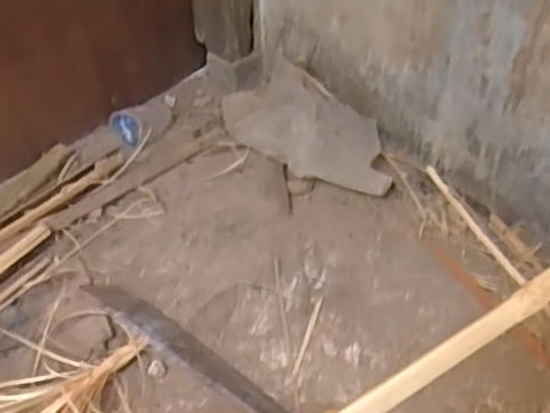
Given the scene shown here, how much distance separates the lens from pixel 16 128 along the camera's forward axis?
1137mm

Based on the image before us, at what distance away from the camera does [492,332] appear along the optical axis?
0.450 meters

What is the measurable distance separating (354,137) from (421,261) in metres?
0.240

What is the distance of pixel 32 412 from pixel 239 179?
0.464 m

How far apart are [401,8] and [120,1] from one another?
46.2 centimetres

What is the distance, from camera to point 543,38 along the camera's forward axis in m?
0.868

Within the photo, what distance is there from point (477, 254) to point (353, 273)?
0.185m

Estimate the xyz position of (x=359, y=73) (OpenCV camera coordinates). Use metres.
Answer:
(0.135, -0.214, 1.146)

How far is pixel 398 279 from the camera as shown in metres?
0.995

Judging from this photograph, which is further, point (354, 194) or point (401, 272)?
point (354, 194)

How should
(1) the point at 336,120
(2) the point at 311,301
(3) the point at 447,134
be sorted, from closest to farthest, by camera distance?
(2) the point at 311,301 < (3) the point at 447,134 < (1) the point at 336,120

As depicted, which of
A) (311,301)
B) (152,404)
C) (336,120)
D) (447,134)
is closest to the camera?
(152,404)

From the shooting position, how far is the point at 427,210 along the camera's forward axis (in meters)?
1.083

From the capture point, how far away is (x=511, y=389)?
0.868 metres

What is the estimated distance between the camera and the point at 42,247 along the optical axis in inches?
40.92

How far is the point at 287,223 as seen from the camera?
107.7cm

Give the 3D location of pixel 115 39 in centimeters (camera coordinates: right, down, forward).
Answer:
(-26.3, -27.6, 119.6)

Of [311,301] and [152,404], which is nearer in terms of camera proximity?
[152,404]

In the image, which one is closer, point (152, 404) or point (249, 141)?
point (152, 404)

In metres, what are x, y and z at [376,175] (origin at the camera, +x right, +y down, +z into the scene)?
(0.153, -0.046, 1.076)

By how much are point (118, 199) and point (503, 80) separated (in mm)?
594

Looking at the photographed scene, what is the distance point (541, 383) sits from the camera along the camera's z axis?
874mm

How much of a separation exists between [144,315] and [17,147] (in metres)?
0.840
